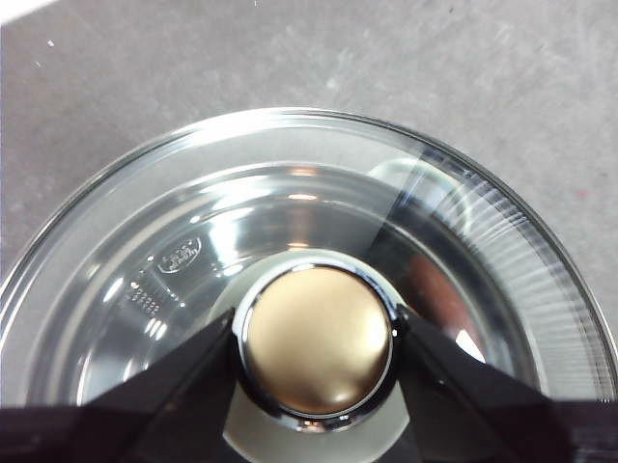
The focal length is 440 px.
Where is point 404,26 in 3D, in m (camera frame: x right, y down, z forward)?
(0.099, -0.232, 0.497)

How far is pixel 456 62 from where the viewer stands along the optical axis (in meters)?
0.48

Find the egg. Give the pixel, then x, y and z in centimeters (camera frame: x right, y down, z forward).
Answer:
[317,340], at (0.0, 2.6, 10.6)

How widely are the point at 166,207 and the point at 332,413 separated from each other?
0.420 ft

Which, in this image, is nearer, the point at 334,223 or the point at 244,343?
the point at 244,343

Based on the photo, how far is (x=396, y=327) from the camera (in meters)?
0.12

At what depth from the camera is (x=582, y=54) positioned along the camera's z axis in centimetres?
49.4

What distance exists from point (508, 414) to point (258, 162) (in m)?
0.16

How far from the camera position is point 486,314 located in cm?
20.2

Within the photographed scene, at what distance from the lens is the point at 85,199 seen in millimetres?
179

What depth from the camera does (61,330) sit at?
0.18 metres

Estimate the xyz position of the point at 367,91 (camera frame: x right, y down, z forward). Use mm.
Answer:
(53, -145, 452)

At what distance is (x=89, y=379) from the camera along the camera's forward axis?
0.641ft

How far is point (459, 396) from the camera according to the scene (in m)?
0.08

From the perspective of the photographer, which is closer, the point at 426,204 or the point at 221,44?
the point at 426,204

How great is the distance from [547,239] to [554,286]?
0.02 metres

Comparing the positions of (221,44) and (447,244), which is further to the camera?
(221,44)

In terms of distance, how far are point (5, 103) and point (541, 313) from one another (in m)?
0.48
